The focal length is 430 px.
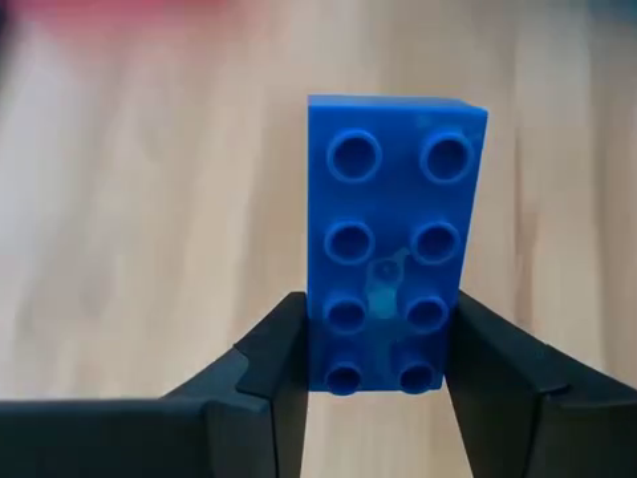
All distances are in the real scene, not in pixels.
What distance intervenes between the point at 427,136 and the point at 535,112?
0.24m

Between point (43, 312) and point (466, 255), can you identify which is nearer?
point (466, 255)

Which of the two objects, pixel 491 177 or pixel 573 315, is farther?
pixel 491 177

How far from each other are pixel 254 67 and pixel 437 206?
30.2cm

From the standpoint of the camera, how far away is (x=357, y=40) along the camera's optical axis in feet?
1.06

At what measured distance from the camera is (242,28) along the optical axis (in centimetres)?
35.7

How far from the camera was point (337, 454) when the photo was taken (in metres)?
0.26

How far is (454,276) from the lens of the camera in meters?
0.09

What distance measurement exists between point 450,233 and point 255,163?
10.06 inches

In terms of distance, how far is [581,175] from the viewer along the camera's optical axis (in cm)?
25.6

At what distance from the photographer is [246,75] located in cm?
34.5

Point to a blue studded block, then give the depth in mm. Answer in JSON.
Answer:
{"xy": [392, 240], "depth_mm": 85}

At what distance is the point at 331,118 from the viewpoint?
0.08m

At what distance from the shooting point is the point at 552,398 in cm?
5.6

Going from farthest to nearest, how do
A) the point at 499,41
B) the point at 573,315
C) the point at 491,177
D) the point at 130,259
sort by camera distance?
1. the point at 130,259
2. the point at 499,41
3. the point at 491,177
4. the point at 573,315

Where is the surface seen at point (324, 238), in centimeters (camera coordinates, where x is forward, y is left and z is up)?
(8.4, -0.1, 0.0)

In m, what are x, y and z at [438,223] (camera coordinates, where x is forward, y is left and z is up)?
(0.082, -0.023, 0.003)

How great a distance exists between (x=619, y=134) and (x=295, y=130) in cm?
21.3
